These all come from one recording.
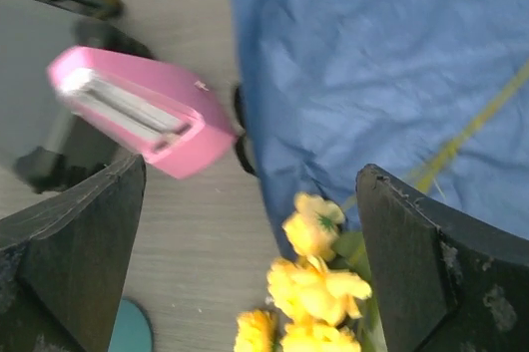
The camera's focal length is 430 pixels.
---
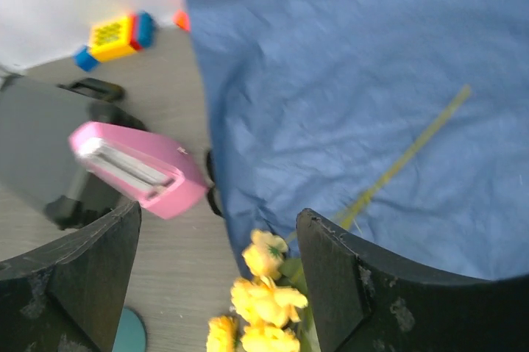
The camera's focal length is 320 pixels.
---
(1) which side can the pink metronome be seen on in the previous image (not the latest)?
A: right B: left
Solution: B
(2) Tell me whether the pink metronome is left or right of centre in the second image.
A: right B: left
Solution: B
